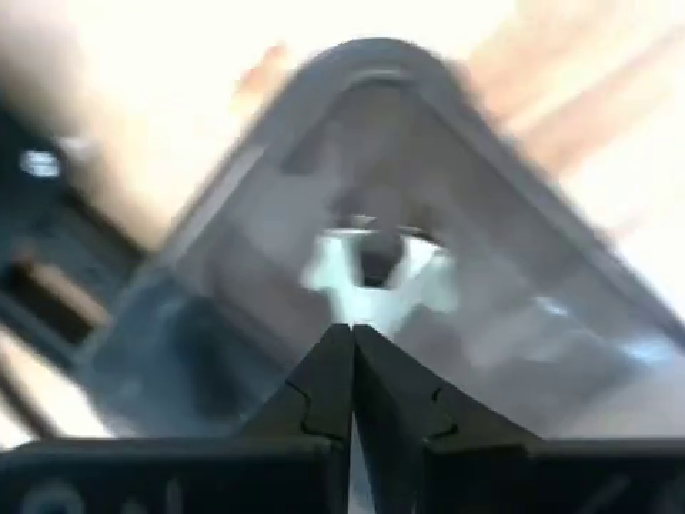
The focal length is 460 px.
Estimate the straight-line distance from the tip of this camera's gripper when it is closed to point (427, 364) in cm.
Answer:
11.6

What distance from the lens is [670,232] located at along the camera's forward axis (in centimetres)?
18.1

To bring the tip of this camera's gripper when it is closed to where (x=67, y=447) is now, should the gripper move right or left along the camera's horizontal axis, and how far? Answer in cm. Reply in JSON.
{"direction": "left", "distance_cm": 2.3}

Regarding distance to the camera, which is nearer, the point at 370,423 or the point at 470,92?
the point at 370,423

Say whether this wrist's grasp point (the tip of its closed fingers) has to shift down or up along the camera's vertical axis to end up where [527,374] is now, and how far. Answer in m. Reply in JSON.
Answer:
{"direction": "down", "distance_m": 0.033}

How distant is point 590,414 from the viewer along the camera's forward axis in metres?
0.22

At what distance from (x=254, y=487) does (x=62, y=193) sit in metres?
0.18

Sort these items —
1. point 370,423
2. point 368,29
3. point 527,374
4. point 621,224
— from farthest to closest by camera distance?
point 527,374, point 621,224, point 368,29, point 370,423

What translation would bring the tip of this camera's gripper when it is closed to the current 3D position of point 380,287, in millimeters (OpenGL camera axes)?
(13, 7, -90)

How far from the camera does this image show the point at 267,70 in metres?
0.17

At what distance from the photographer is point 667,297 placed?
0.19 metres

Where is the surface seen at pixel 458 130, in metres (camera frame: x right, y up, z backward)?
(0.042, 0.046, -0.171)

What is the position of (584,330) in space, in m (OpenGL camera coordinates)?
(0.102, -0.031, -0.203)

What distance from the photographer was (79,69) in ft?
0.56

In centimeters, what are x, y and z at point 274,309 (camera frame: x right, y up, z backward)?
(-3.2, -2.4, -21.1)

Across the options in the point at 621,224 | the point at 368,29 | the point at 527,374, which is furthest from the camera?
the point at 527,374

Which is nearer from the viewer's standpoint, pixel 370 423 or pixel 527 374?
pixel 370 423

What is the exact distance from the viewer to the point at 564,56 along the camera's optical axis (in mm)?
158

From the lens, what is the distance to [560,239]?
0.19 m

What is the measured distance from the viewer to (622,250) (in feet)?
0.61

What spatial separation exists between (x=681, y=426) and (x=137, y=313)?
0.26m

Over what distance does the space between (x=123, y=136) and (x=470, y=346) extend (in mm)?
173

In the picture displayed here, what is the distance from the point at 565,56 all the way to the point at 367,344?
0.417 feet

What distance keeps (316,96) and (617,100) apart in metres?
0.10

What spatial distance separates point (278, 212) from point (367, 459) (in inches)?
4.77

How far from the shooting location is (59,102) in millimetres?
177

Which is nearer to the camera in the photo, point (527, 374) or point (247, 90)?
point (247, 90)
